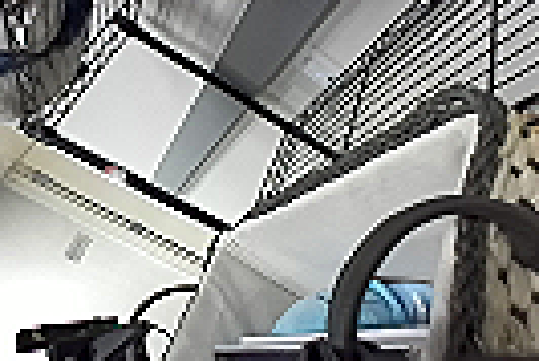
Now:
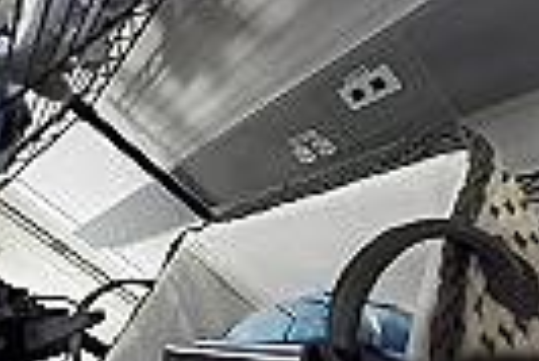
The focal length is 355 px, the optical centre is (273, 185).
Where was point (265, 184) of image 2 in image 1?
[292, 42]
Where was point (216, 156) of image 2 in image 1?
[245, 31]
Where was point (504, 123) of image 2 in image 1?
out of view
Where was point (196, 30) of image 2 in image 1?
out of view
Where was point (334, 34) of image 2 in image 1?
out of view
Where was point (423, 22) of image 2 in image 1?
out of view
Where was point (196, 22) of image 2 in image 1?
out of view
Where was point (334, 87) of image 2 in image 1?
out of view
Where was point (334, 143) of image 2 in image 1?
out of view
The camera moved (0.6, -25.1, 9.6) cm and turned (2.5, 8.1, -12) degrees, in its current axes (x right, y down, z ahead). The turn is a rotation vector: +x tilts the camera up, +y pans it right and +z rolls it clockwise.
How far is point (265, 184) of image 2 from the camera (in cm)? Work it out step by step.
In image 1: (292, 42)
Lens distortion: small
Corrected for the turn = (292, 42) rotated by (-2.5, -8.1, 12) degrees = (269, 62)
Parallax in y = 62 - 184 = -122 px
Pixels from centre = 62 - 185 = -123 px
Depth = (focal length * move down - pixels from centre * move ahead) / parallax = (355 * (-25.1) - (-123) * 9.6) / (-122) = (-8910.5 - (-1180.8)) / (-122) = -7729.7 / (-122) = 63.4 cm
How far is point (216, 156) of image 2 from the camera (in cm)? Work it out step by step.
In image 1: (245, 31)
Lens distortion: small
Corrected for the turn = (245, 31) rotated by (-2.5, -8.1, 12) degrees = (226, 39)
Parallax in y = 39 - 156 = -117 px
Pixels from centre = 39 - 185 = -146 px
Depth = (focal length * move down - pixels from centre * move ahead) / parallax = (355 * (-25.1) - (-146) * 9.6) / (-117) = (-8910.5 - (-1401.6)) / (-117) = -7508.9 / (-117) = 64.2 cm
